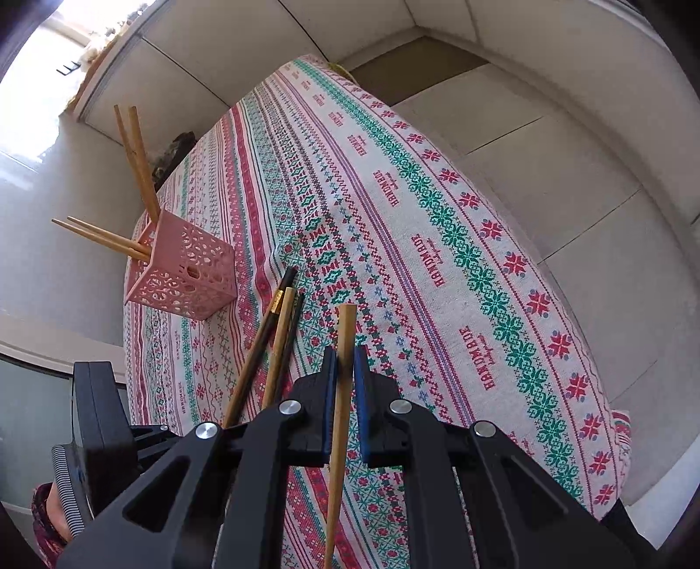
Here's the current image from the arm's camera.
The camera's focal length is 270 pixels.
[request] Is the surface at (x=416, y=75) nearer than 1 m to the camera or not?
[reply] yes
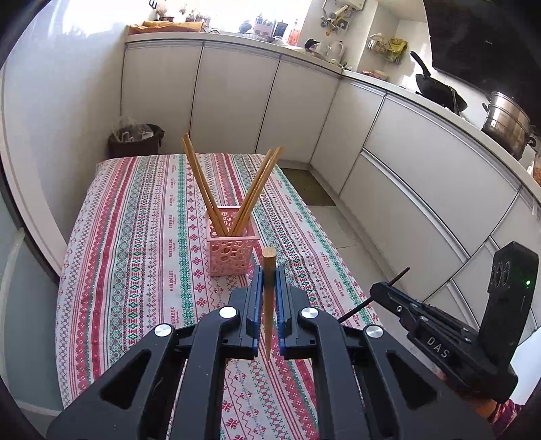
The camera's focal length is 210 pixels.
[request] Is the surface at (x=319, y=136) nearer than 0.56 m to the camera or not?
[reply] no
